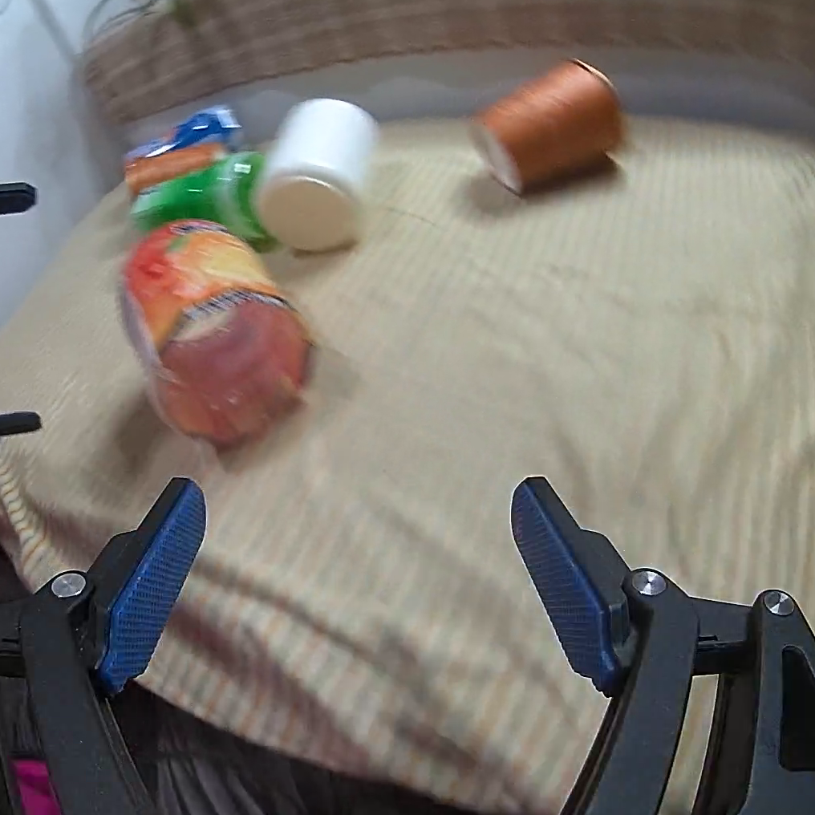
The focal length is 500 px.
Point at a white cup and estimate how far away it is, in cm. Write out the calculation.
Location: (312, 190)
Opposite edges: (265, 167), (368, 183)
Apparent size = sqrt((368 - 265)**2 + (183 - 167)**2) = 104 px
Physical size ~ 6.3 cm
Depth = focal length * physical size / apparent size = 500 * 6.3 / 104 = 30.3 cm
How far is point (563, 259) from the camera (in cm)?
25.1
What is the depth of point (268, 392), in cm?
23.1
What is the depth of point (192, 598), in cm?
19.3
